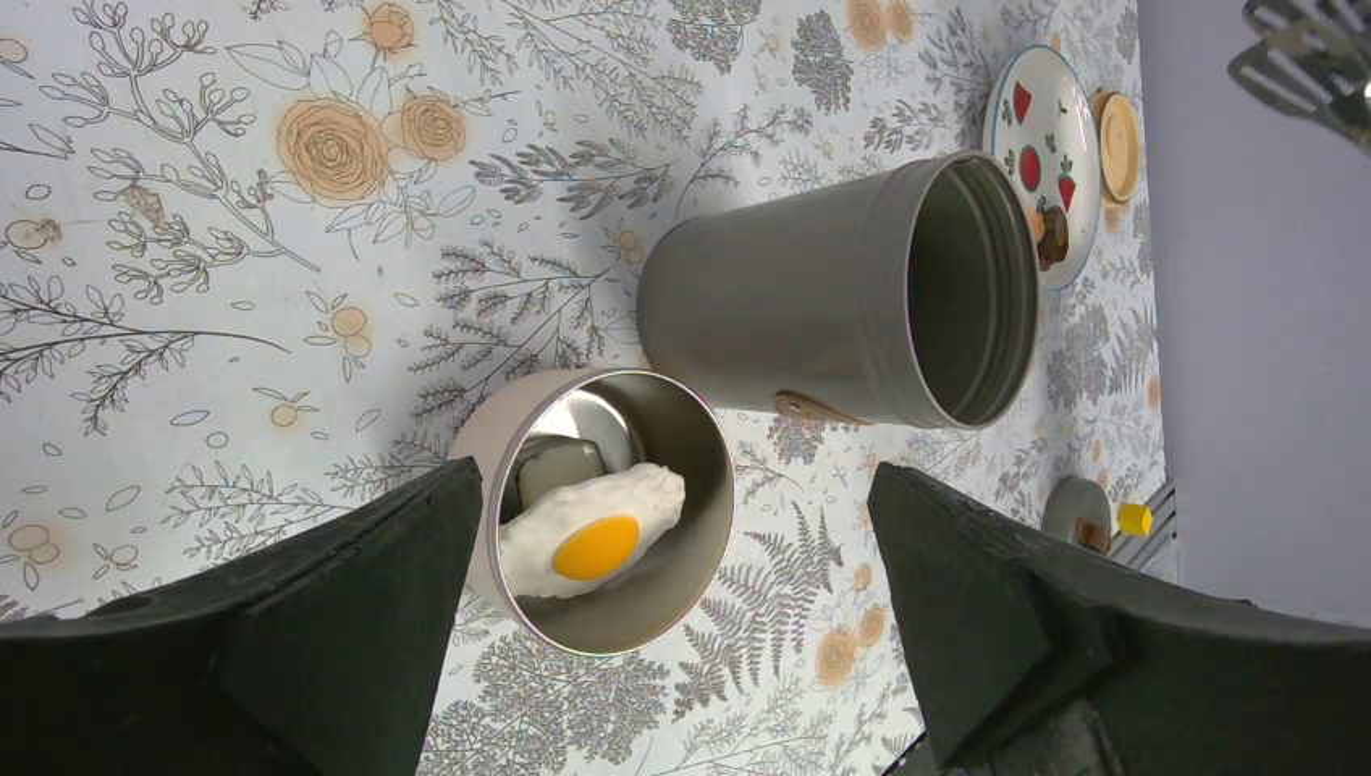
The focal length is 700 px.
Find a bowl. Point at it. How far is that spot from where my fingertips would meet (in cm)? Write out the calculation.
Where the fingertips would meet: pixel (678, 483), depth: about 14.9 cm
Bowl: pixel (621, 408), depth: about 33.8 cm
Forward = object depth - fingertip depth = 33.8 - 14.9 = 18.9 cm
Right of the fingertips: about -3.1 cm
Down from the fingertips: about -1.3 cm
Total distance = sqrt(forward^2 + right^2 + down^2) = sqrt(18.9^2 + (-3.1)^2 + (-1.3)^2) = 19.2 cm
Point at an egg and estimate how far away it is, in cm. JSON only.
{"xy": [582, 534], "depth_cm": 28.2}
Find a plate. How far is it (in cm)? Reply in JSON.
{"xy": [1040, 138], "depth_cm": 60.6}
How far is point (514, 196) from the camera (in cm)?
31.1
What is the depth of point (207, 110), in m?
0.238
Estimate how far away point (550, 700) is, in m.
0.331
